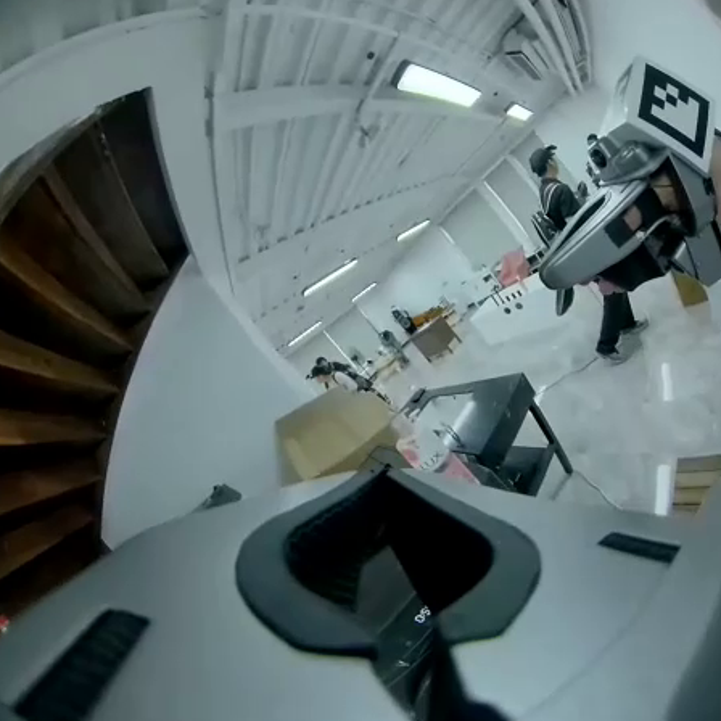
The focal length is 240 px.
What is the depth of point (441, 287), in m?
6.09
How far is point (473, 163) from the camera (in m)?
3.75
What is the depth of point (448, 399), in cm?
152.3
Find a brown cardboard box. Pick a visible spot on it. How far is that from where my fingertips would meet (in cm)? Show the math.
Where the fingertips would meet: pixel (391, 467), depth ≈ 11.0 cm
Brown cardboard box: pixel (330, 435), depth ≈ 113.4 cm
Ahead = object depth − fingertip depth = 113.4 − 11.0 = 102.4 cm
Right of the fingertips ≈ -22.1 cm
Down from the fingertips ≈ 33.2 cm
Distance = √(ahead² + right² + down²) = √(102.4² + (-22.1)² + 33.2²) = 109.9 cm
